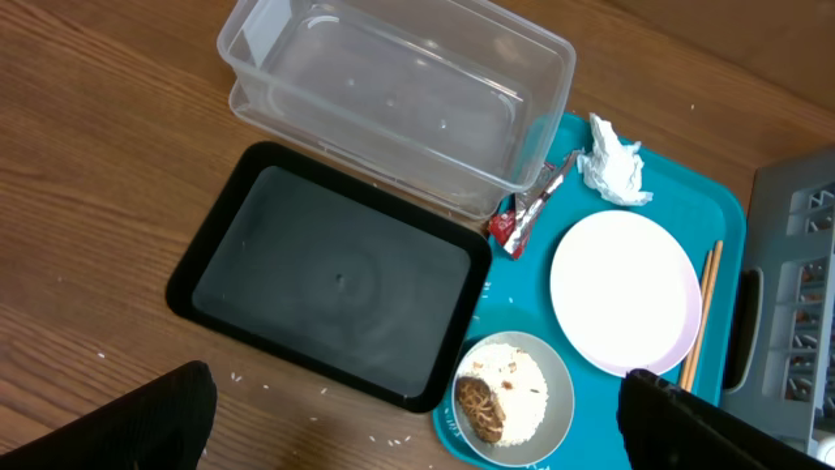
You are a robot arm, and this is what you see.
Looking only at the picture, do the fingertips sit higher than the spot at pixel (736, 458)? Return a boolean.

true

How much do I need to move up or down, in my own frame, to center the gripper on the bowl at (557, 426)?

down by 27.6 cm

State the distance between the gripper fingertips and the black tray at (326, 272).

34.8 cm

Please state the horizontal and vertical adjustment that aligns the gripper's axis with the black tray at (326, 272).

left by 9.3 cm, down by 15.0 cm

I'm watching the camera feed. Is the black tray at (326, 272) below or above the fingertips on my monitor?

above

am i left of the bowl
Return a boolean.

true

